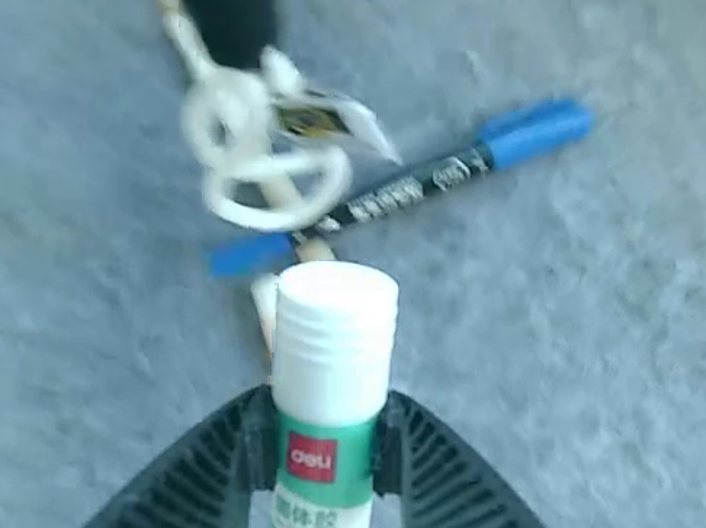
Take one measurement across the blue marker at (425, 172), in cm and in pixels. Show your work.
True size ≈ 14.4 cm
Endpoints: (211, 259), (587, 107)
Size in pixels = √((587 - 211)² + (259 - 107)²) = 406 px
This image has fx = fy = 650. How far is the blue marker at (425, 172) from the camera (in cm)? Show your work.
Distance = focal length × true size / size in pixels = 650 × 14.4 / 406 = 23.1 cm
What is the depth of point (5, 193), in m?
0.241
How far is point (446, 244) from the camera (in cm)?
23.6
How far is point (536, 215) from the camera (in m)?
0.237
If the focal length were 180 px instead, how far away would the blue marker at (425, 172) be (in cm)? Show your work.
Distance = focal length × true size / size in pixels = 180 × 14.4 / 406 = 6.4 cm
